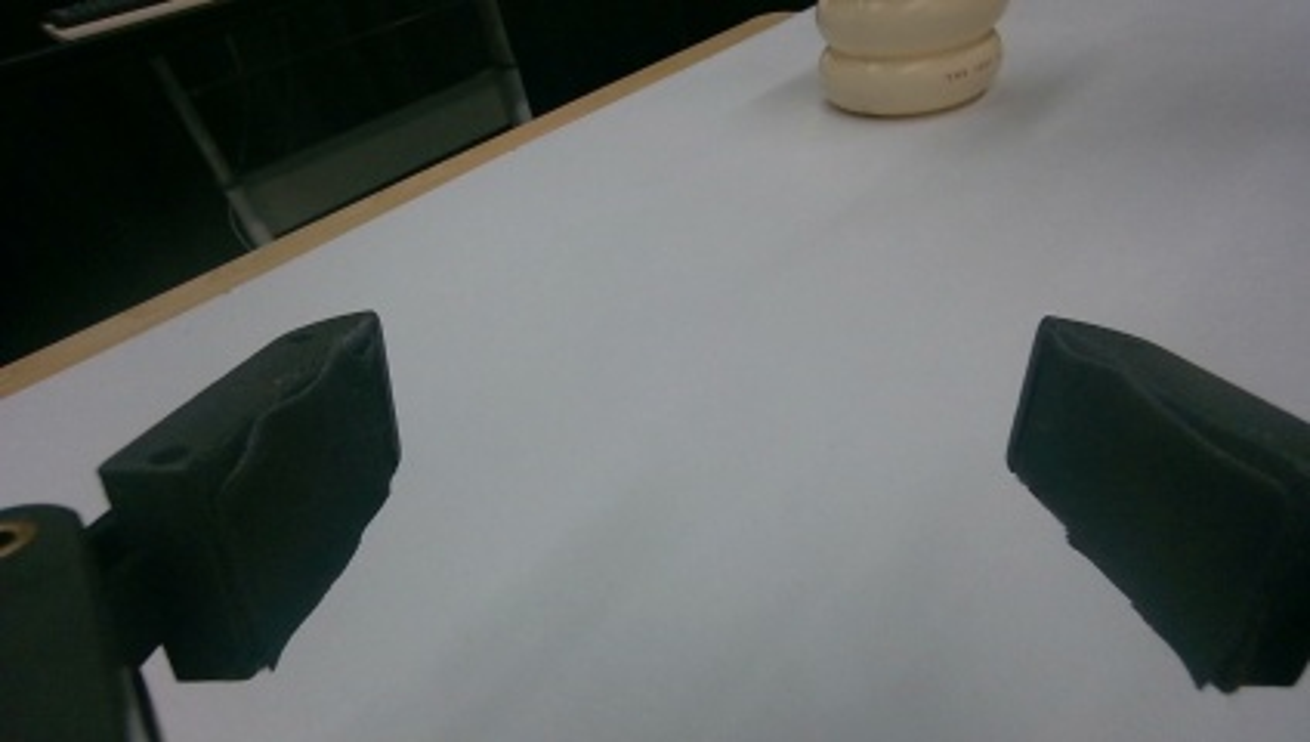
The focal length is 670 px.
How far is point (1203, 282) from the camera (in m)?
0.234
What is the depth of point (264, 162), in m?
1.539
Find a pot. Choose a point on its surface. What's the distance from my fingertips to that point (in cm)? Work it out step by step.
Where the fingertips would meet: pixel (684, 342), depth ~ 10.8 cm
Pot: pixel (906, 69), depth ~ 36.8 cm
Forward = object depth - fingertip depth = 36.8 - 10.8 = 26.0 cm
Right of the fingertips ~ 13.4 cm
Down from the fingertips ~ -16.2 cm
Straight-line distance = sqrt(forward**2 + right**2 + down**2) = sqrt(26.0**2 + 13.4**2 + (-16.2)**2) = 33.4 cm
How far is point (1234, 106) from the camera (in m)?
0.332
